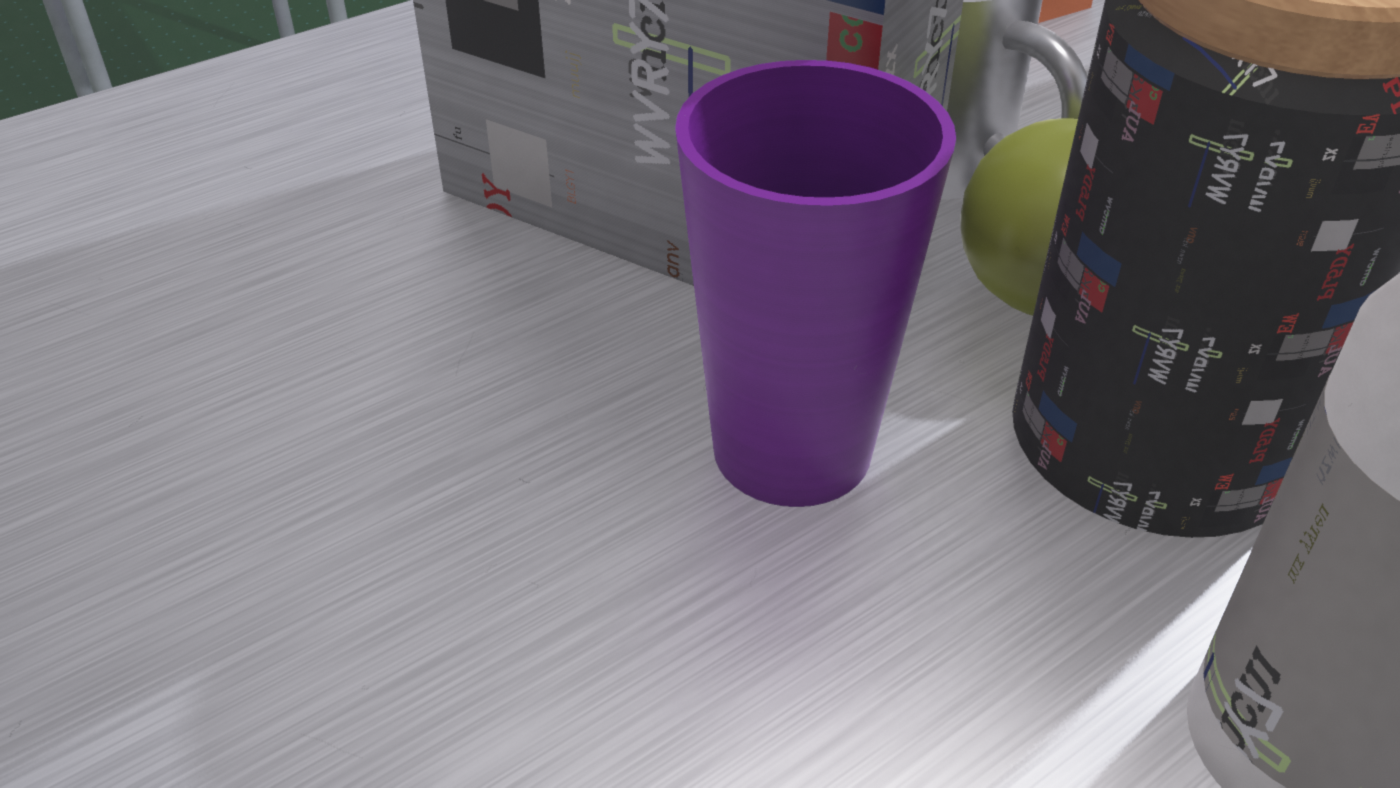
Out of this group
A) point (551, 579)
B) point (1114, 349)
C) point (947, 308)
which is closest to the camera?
point (1114, 349)

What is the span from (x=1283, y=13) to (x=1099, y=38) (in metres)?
0.050

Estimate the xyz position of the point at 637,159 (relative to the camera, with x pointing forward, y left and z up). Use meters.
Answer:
(0.405, 0.020, 0.075)

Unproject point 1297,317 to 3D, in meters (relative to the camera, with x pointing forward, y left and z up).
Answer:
(0.286, -0.134, 0.017)

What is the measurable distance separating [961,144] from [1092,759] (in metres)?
0.232

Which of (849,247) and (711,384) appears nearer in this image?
(849,247)

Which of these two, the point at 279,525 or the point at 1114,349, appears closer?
the point at 1114,349

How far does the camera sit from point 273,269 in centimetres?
43.3

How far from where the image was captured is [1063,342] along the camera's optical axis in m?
0.325

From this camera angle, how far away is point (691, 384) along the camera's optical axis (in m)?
0.390

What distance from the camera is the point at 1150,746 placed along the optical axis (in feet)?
0.972

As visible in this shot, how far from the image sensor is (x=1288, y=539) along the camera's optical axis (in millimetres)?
249

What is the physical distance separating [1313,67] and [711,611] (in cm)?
18.4

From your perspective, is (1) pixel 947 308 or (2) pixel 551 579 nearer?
(2) pixel 551 579

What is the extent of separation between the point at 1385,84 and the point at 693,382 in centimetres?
20.4

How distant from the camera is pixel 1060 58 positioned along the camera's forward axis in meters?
0.411

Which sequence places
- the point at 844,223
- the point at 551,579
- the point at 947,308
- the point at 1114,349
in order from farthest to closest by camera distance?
the point at 947,308 → the point at 551,579 → the point at 1114,349 → the point at 844,223

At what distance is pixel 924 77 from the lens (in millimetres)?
373

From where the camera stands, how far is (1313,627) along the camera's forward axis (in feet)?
0.809

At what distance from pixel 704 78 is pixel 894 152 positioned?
0.076m

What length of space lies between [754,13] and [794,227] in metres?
0.098

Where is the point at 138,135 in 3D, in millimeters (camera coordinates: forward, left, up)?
(497, 219, 101)

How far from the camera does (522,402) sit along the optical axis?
1.258 feet
